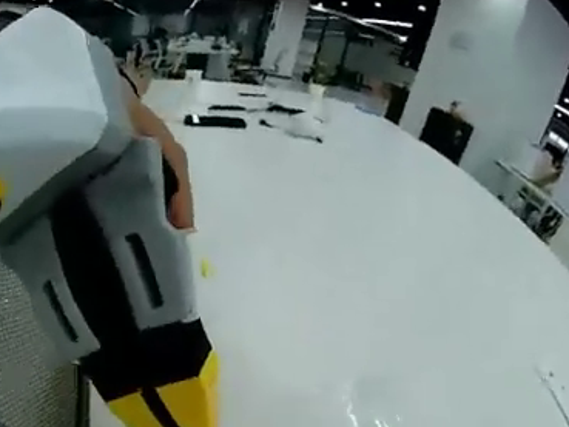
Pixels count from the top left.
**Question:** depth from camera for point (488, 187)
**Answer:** approximately 223 cm

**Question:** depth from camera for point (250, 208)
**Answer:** approximately 50 cm

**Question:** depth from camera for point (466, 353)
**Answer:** approximately 34 cm

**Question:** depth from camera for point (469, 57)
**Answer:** approximately 208 cm

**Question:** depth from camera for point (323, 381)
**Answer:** approximately 27 cm

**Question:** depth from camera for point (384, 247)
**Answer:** approximately 50 cm

